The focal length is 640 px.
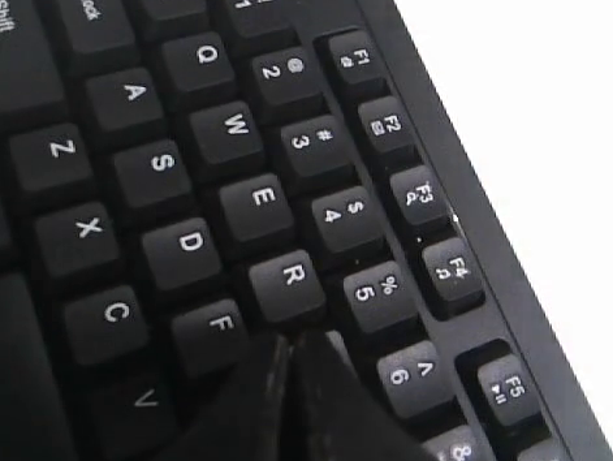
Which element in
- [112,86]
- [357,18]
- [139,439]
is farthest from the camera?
[357,18]

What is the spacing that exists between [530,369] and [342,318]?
45 mm

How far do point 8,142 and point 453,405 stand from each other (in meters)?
0.11

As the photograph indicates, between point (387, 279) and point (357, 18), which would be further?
point (357, 18)

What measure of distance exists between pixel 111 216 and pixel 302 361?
2.35 inches

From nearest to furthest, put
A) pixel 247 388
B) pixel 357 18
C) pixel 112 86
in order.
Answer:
pixel 247 388 < pixel 112 86 < pixel 357 18

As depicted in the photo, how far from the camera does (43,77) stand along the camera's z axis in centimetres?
14.0

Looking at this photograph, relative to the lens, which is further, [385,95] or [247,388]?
[385,95]

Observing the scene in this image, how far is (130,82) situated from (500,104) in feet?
0.37

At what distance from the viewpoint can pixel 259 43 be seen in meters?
0.16

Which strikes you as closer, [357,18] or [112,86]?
[112,86]

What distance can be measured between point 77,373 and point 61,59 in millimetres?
70

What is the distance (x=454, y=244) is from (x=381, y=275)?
0.02m

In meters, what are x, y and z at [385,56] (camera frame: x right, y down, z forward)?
(0.020, -0.044, 0.165)

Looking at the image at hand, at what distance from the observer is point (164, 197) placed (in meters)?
0.14

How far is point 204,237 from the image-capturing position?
13.7cm

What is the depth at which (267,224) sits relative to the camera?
5.56 inches

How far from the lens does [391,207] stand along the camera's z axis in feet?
0.49

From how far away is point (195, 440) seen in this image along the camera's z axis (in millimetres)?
77

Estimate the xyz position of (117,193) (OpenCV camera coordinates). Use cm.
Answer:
(-4.1, -0.8, 13.7)

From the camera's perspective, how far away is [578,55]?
21.1cm

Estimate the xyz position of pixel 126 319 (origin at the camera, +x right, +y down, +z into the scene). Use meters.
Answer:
(-0.036, 0.018, 0.129)

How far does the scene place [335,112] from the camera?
0.16 meters
